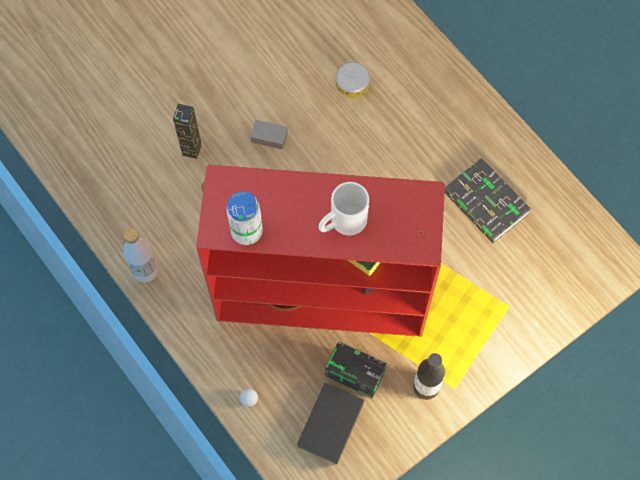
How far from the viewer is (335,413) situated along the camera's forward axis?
8.787 ft

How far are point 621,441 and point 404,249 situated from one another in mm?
1547

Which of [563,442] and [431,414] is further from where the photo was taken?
[563,442]

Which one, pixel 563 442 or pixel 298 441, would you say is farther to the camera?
pixel 563 442

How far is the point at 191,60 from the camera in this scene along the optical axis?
119.83 inches

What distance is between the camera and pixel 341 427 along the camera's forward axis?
105.01 inches

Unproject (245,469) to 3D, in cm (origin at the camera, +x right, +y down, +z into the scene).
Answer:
(-21.9, 67.3, 355.4)

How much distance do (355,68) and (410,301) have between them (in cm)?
67.0

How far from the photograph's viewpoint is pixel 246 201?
2.23m

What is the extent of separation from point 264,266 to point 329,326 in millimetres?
348

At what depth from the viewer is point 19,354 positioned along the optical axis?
3681 millimetres

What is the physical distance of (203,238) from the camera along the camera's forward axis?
2352mm

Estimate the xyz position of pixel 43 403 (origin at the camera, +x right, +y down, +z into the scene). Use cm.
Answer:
(-82.7, 48.9, 362.6)

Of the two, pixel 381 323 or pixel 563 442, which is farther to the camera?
pixel 563 442

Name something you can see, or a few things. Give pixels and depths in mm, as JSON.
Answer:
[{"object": "can", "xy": [352, 79], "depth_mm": 2984}, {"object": "jar", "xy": [244, 217], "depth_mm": 2223}]

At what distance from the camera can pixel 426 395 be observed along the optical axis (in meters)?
2.69

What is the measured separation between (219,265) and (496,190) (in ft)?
2.47

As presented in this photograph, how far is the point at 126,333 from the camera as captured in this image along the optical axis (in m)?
2.42
